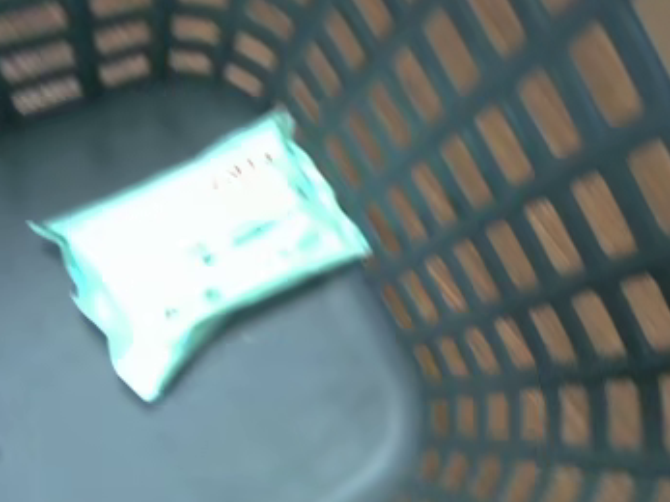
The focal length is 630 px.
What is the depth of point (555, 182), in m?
0.207
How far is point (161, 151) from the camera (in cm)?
30.6
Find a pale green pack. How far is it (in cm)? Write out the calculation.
Position in the image: (197, 244)
Edge pixels: (86, 315), (321, 177)
Span in the image = sqrt((321 - 86)**2 + (315 - 177)**2) = 273 px
Physical span ~ 12.5 cm
Distance from the camera = focal length * physical span / span in the image = 630 * 12.5 / 273 = 28.8 cm
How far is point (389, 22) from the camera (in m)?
0.232
